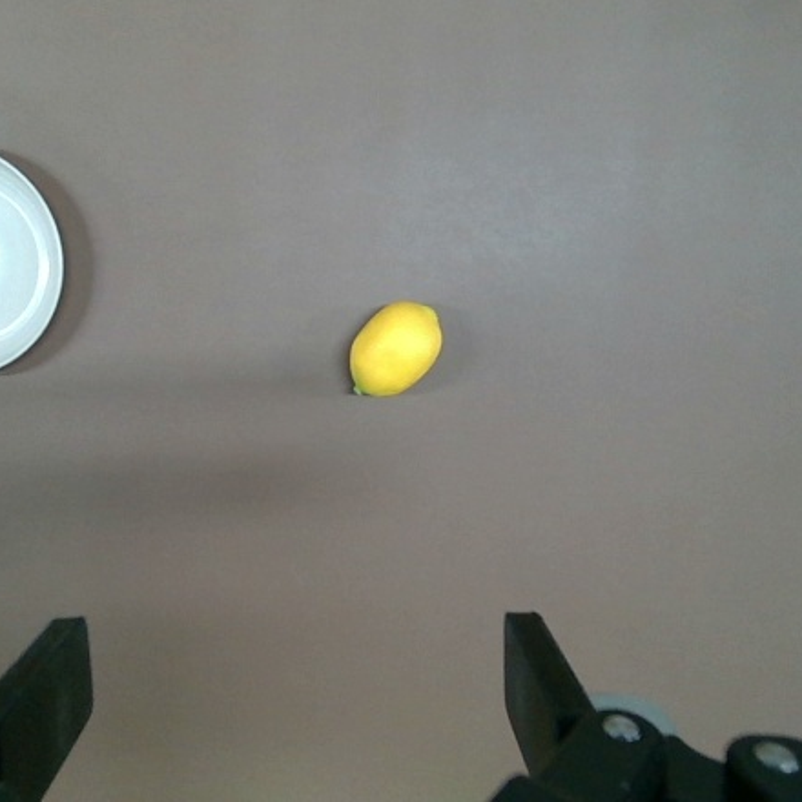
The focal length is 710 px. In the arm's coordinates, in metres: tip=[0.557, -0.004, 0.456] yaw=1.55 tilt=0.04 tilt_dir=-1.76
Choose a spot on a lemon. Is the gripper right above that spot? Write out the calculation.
Lemon: at (396, 347)
Spot straight below the gripper: (350, 378)
Gap right in the image: about 0.038 m
Gap up in the image: about 0.033 m
Image right, in the arm's axes = (cos(yaw), sin(yaw)) = (cos(1.55), sin(1.55)) = (0.021, 1.000)
Image up, in the arm's axes = (-sin(yaw), cos(yaw)) = (-1.000, 0.021)
Move = gap right * image right + gap up * image up = 0.038 * (0.021, 1.000) + 0.033 * (-1.000, 0.021) = (-0.032, 0.039) m
New position = tip + move = (0.557, -0.004) + (-0.032, 0.039) = (0.525, 0.035) m
Length of the move = sqrt((-0.032)^2 + 0.039^2) = 0.050 m
Lined up (within 0.02 m)? 0.050 >= 0.02, so no
